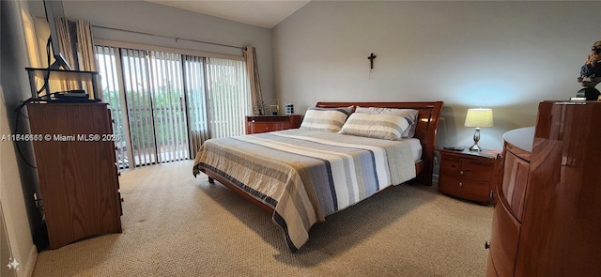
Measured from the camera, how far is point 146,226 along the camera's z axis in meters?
2.04

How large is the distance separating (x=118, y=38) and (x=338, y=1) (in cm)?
342

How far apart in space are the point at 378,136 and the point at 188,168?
2.99 metres

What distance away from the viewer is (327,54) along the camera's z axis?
4.13 meters

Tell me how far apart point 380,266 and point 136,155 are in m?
4.05

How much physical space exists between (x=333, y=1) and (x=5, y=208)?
4.20m

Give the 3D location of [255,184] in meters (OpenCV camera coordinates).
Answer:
(-0.37, 0.38, 1.98)

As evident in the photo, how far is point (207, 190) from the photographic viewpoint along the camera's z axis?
289 cm

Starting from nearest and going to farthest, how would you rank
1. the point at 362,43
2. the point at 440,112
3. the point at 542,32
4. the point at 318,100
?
the point at 542,32, the point at 440,112, the point at 362,43, the point at 318,100

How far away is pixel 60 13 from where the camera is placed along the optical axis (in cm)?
308

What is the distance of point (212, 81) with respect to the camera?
459 cm

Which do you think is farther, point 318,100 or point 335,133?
point 318,100

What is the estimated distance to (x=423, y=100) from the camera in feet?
9.98

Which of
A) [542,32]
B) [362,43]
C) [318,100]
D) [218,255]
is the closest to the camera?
[218,255]

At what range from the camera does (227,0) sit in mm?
3867

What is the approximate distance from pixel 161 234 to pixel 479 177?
293cm

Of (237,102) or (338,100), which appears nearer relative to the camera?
(338,100)

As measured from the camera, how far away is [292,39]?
4.80 metres

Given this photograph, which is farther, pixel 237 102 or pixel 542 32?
pixel 237 102

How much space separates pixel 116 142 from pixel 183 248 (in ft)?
9.64

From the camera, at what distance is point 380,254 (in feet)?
5.36

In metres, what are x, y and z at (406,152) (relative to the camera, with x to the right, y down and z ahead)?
(1.12, 0.15, 2.51)

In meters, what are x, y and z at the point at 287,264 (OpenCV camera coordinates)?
(-0.08, 0.82, 1.55)
